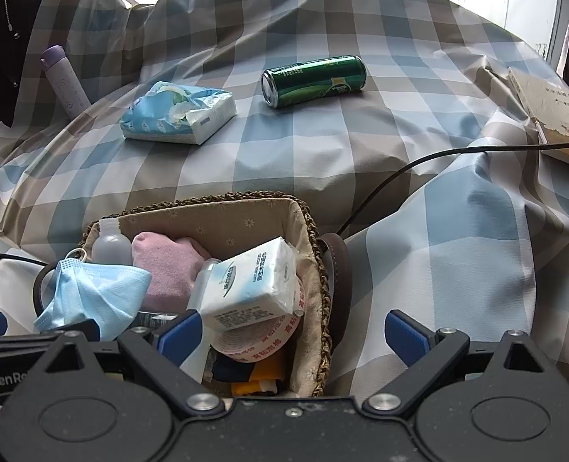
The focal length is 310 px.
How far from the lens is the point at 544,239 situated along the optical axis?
0.21 metres

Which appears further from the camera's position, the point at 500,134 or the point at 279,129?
the point at 279,129

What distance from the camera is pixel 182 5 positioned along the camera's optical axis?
544 mm

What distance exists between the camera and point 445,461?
0.126ft

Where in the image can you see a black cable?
(467, 150)

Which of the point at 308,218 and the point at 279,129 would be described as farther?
the point at 279,129

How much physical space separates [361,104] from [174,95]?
23.9 centimetres

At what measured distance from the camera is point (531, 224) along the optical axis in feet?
0.56

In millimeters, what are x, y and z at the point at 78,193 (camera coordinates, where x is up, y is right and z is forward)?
(51, -267, 336)

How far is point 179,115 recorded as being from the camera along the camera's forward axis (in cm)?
33.8

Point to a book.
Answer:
[558,118]

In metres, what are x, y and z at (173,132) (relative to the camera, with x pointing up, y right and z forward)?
(0.117, -0.133, 0.342)

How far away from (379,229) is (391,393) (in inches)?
7.15

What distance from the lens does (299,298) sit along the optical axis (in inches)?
8.85

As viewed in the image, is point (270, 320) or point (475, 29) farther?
point (475, 29)

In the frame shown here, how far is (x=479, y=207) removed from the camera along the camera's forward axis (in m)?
0.17

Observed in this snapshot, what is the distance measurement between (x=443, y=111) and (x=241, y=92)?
29.9cm

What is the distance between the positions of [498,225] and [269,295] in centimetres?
15.1

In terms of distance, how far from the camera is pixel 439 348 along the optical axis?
0.269 feet
